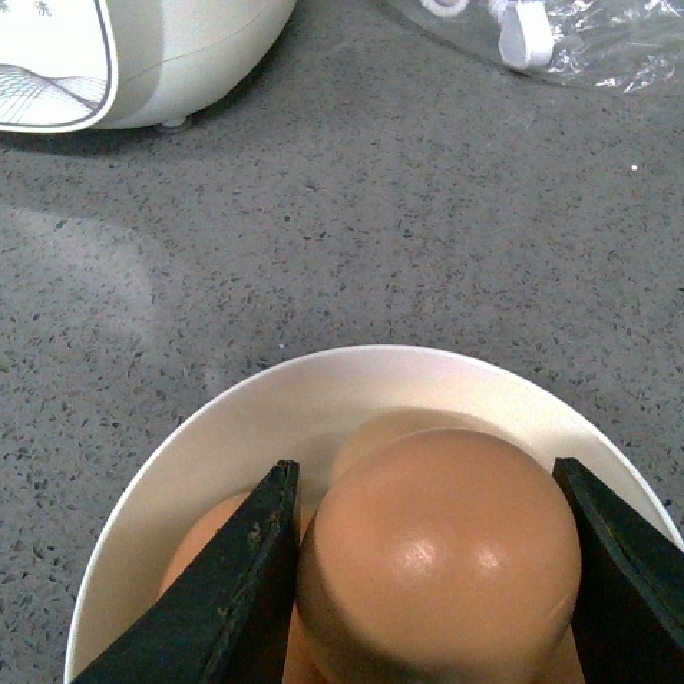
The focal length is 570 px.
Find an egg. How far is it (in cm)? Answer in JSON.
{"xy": [440, 565], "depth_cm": 7.3}
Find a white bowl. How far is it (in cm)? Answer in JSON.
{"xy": [294, 412], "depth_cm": 13.9}
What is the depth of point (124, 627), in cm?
11.1
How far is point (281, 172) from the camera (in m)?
0.259
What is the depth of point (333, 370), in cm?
13.7
